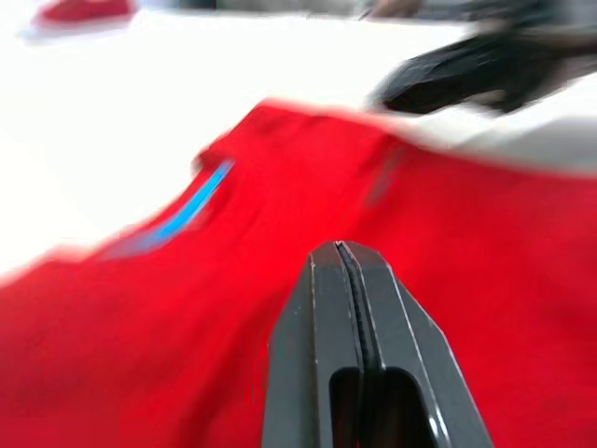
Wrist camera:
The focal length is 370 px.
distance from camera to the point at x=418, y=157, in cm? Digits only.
21.5
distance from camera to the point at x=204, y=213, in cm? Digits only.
17.8
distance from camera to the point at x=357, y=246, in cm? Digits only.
8.3
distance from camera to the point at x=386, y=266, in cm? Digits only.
7.4
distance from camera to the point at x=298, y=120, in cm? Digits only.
25.9
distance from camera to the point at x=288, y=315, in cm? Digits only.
6.6
